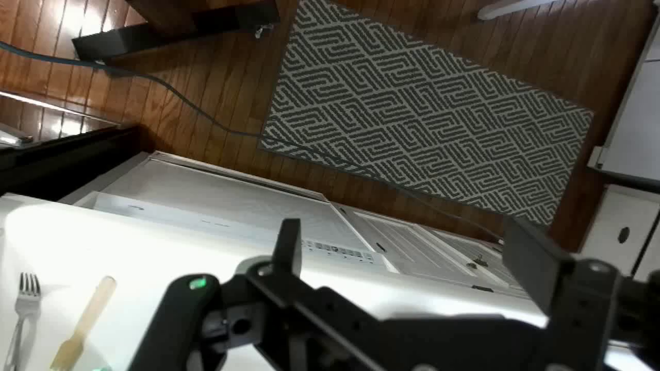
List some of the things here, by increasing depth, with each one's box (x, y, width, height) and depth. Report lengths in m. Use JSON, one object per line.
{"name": "silver fork", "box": [4, 273, 37, 98], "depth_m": 0.508}
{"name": "wooden spatula", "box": [50, 276, 66, 95], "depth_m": 0.539}
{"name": "white cabinet", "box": [75, 192, 316, 81], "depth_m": 0.779}
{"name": "white cabinet", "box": [102, 158, 266, 92], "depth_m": 0.982}
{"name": "white cabinet", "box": [333, 203, 194, 95], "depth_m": 1.117}
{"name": "gray patterned rug", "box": [264, 0, 329, 224], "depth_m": 1.422}
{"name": "white cabinet", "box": [601, 61, 59, 118], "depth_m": 1.598}
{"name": "white cabinet", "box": [581, 185, 79, 90], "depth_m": 1.652}

